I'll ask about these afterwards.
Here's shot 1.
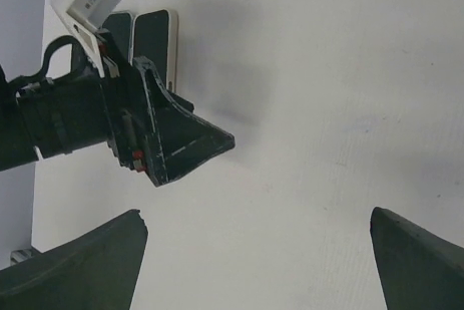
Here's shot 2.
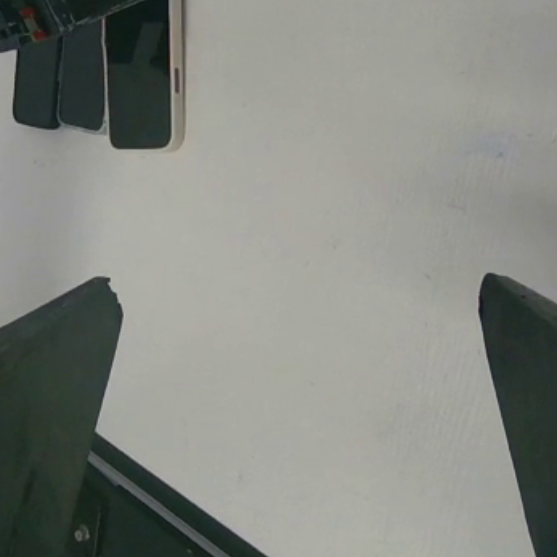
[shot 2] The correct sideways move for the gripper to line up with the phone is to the left.
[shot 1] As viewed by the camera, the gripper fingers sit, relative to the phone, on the right.
